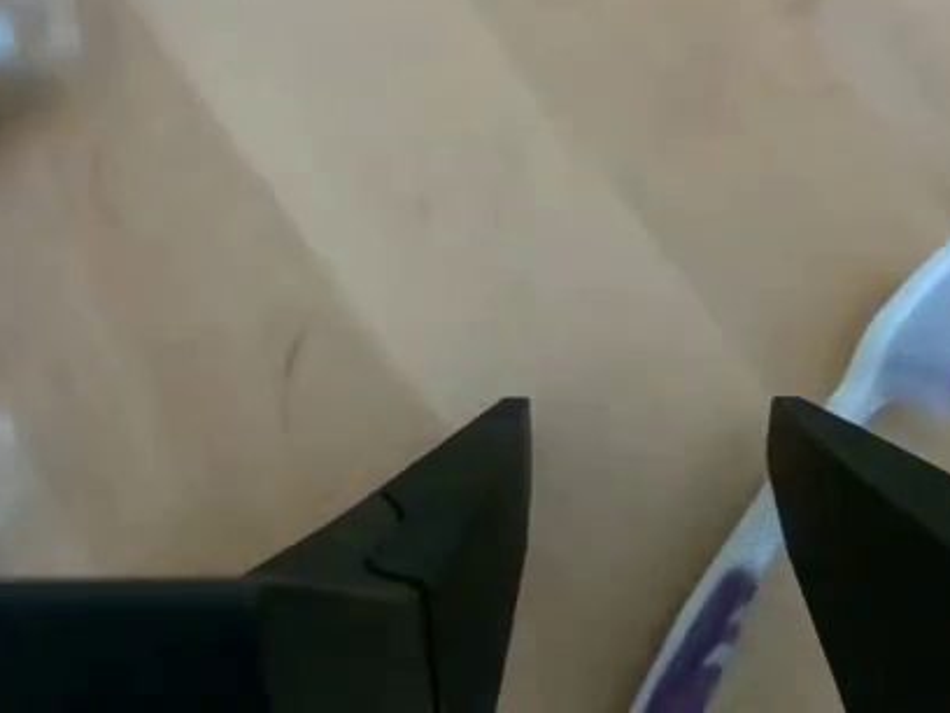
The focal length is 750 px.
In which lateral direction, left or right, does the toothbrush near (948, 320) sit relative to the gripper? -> right
